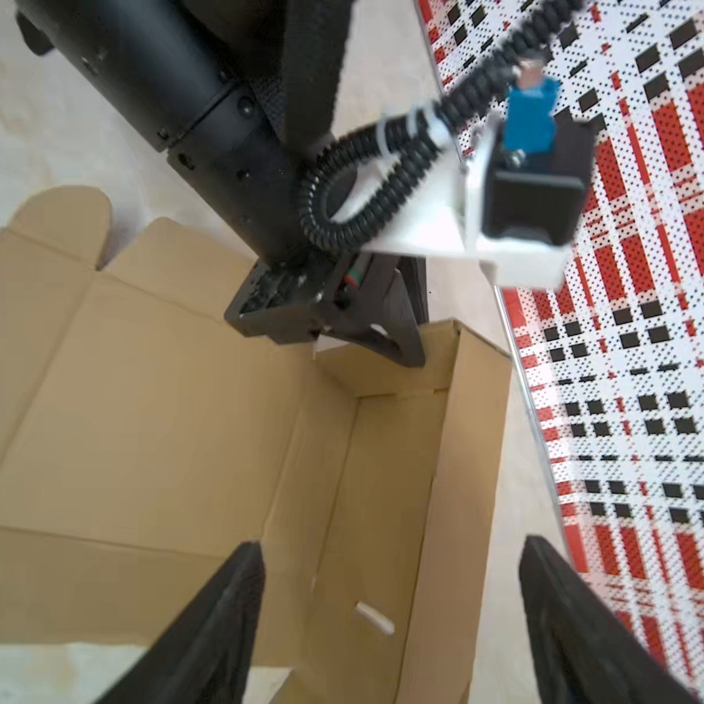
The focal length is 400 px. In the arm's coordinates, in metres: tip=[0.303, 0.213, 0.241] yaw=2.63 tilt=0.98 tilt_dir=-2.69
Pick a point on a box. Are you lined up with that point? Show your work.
Box: pixel (94, 431)
Where the gripper would land if lowered straight down: (163, 506)
Offset right in the picture ≈ -0.042 m
Offset up in the picture ≈ 0.043 m
Picture right, in the arm's axes = (cos(yaw), sin(yaw)) = (cos(2.63), sin(2.63)) = (-0.872, 0.490)
Picture up, in the arm's axes = (-sin(yaw), cos(yaw)) = (-0.490, -0.872)
Move = offset right × picture right + offset up × picture up = -0.042 × (-0.872, 0.490) + 0.043 × (-0.490, -0.872) = (0.016, -0.058) m
Target = tip + move = (0.303, 0.213) + (0.016, -0.058) = (0.319, 0.155) m
Distance to move = √(0.016² + (-0.058)²) = 0.060 m
Lined up (within 0.02 m)? 0.060 ≥ 0.02, so no
